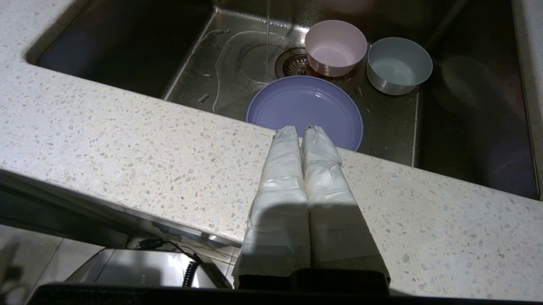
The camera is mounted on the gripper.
Is point (x=218, y=167) nearer the camera than the blue-green bowl at (x=398, y=63), or is it the reverse?
Answer:
point (x=218, y=167)
how far away is the lilac plate at (x=305, y=107) from the camera in this shot
Use cm.
Answer:
50.3 centimetres
The sink at (x=127, y=42) is it farther from camera than the pink bowl at (x=335, y=47)?
Answer:
no
